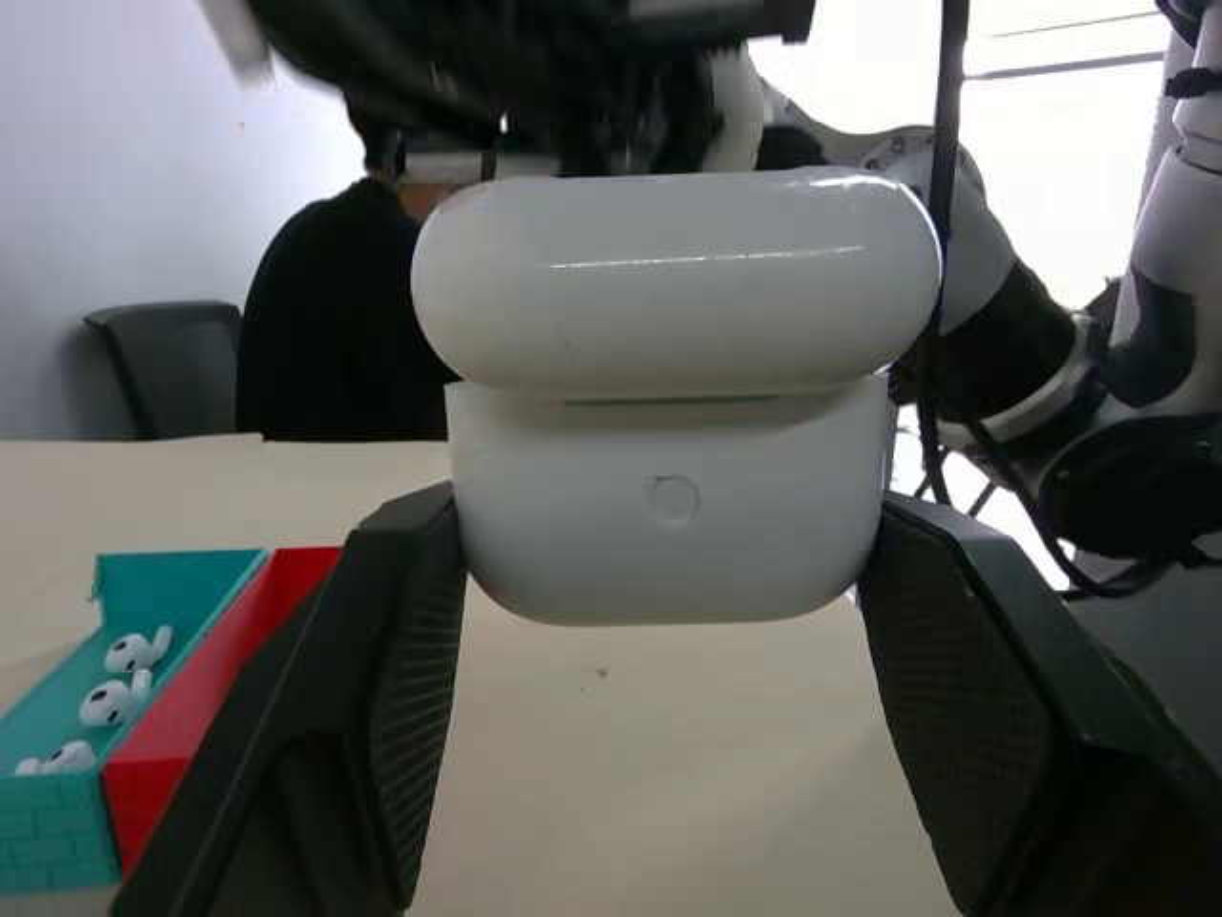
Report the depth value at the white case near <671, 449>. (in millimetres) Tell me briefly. Maybe 82 millimetres.
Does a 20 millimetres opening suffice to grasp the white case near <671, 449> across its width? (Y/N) N
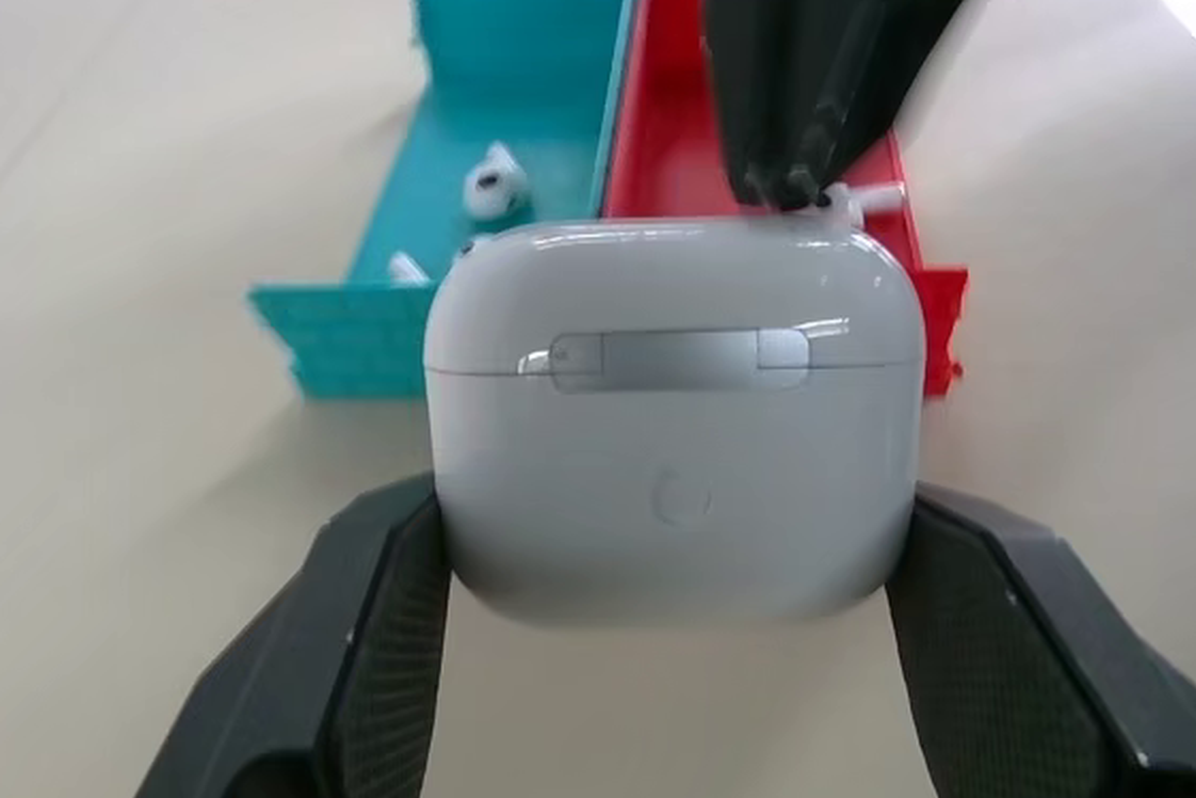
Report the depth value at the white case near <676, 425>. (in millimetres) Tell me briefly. Maybe 85 millimetres.
